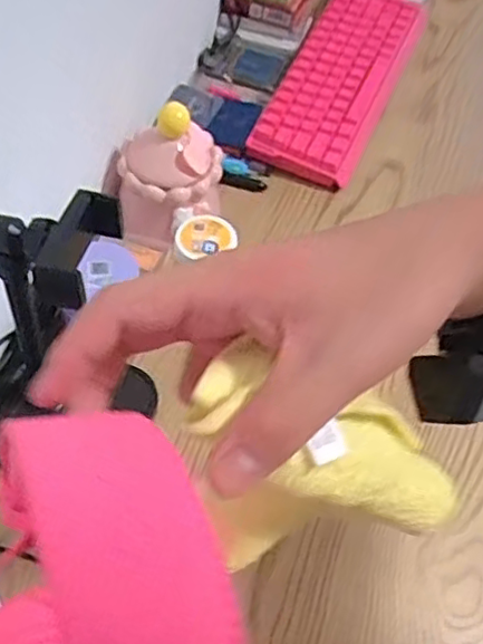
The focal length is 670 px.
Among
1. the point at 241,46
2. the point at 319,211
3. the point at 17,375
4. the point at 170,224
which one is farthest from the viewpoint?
the point at 241,46

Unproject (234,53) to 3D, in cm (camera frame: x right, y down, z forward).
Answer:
(-1.7, -29.7, 87.0)

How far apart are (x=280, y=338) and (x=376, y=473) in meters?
0.064

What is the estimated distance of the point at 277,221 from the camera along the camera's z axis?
2.525 feet

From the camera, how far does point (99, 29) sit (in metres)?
0.875

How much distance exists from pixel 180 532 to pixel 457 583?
474 millimetres

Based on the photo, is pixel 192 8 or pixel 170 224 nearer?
pixel 170 224

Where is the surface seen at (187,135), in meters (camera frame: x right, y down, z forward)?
(-0.054, -0.162, 0.663)

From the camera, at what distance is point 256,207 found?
2.525 feet

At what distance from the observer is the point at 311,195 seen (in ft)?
2.527

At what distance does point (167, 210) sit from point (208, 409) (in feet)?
1.506

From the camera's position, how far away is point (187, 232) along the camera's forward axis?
618mm

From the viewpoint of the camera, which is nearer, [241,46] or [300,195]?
[300,195]

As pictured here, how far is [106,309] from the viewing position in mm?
246

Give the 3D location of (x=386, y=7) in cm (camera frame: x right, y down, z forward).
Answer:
(15.2, -34.2, 90.2)

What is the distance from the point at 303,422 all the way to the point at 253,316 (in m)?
0.041

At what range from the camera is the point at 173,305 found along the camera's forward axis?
24.4cm

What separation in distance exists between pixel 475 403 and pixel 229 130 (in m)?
0.558

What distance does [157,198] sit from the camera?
0.666 meters

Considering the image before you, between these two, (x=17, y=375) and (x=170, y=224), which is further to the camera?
(x=170, y=224)

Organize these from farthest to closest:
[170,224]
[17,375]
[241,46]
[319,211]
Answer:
1. [241,46]
2. [319,211]
3. [170,224]
4. [17,375]

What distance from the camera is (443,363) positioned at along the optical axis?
0.304m

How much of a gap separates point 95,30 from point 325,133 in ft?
1.029
